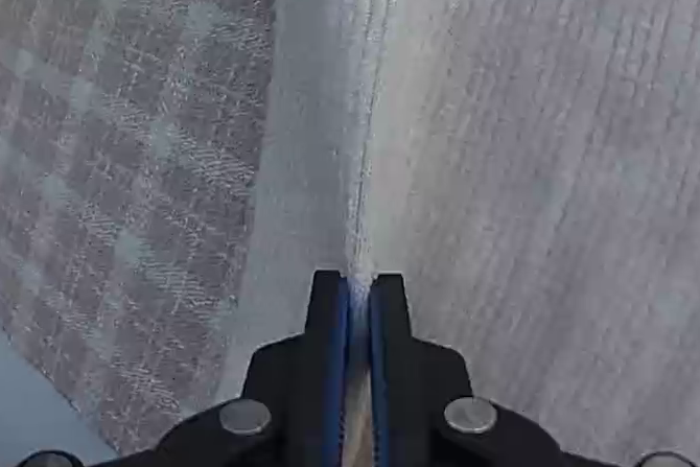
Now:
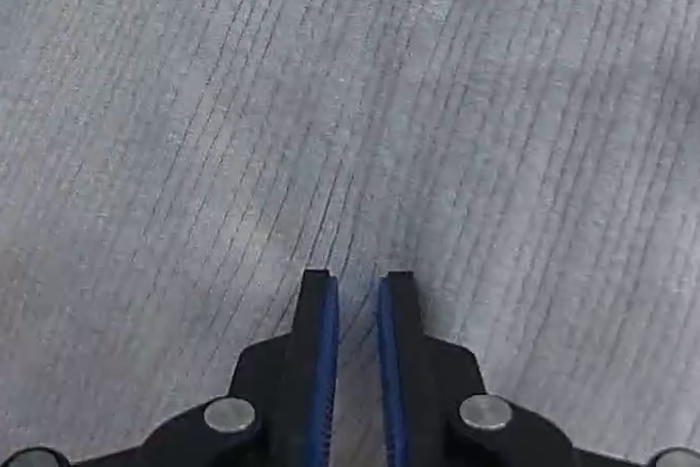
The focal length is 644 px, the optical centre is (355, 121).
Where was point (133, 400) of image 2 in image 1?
hidden
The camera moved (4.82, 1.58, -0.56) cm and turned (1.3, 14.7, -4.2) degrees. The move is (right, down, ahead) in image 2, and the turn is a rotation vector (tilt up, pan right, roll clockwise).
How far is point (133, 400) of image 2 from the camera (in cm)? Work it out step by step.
Same point in image 1: hidden, so can't triangulate
Estimated depth ≈ 14.0 cm
